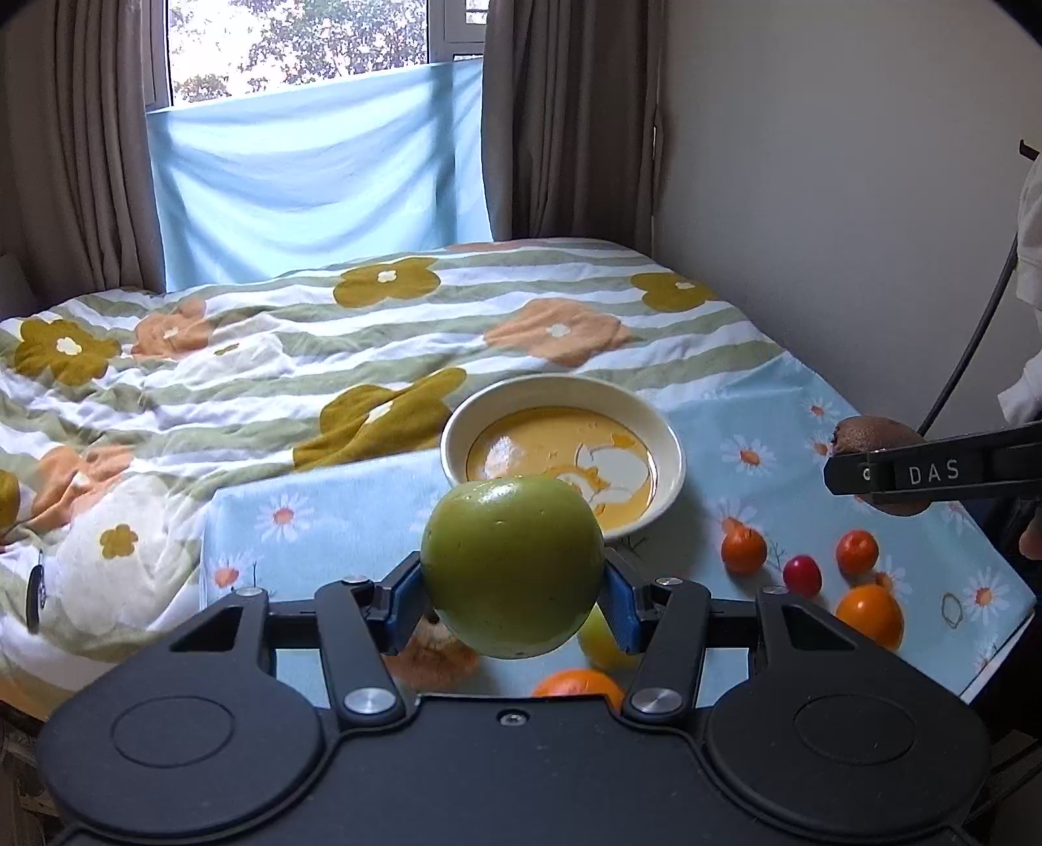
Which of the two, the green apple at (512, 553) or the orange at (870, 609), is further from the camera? the orange
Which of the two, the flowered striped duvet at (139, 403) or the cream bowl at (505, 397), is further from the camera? the flowered striped duvet
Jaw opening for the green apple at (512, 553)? about 4.9 cm
